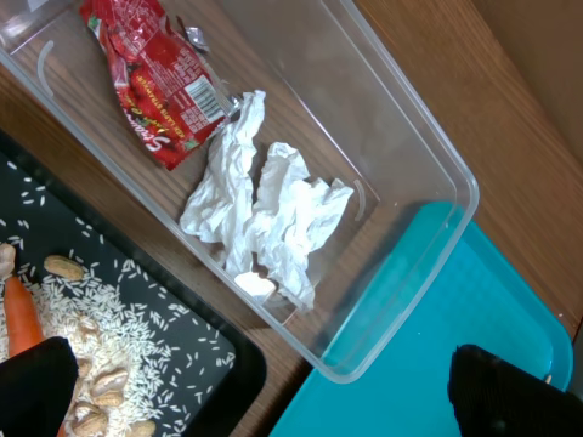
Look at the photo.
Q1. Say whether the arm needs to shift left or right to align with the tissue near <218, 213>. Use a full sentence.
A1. With respect to the fingers, the tissue near <218, 213> is located on the left.

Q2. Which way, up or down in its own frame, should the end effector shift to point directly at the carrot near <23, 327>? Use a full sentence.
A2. In the gripper frame, pointing straight at the carrot near <23, 327> requires the gripper to move down.

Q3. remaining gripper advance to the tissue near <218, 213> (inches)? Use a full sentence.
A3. Depth-wise, along the approach, the tissue near <218, 213> lies in front of the fingers by 7.8 inches.

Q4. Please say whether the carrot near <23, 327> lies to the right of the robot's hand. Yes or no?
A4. no

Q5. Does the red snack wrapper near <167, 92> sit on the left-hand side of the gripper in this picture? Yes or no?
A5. yes

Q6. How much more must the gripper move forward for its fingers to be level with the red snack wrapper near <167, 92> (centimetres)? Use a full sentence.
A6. The fingertips would come level with the red snack wrapper near <167, 92> after a forward move of 22.1 centimetres.

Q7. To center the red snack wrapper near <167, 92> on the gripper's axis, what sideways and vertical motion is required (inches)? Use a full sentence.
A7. To line the gripper up with the red snack wrapper near <167, 92> in its own frame, it should move 2.7 inches left and 1.2 inches up.

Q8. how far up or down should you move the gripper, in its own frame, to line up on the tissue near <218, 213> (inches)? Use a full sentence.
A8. The gripper's vertical error to the tissue near <218, 213>, expressed in its own frame, is 2.1 inches down.

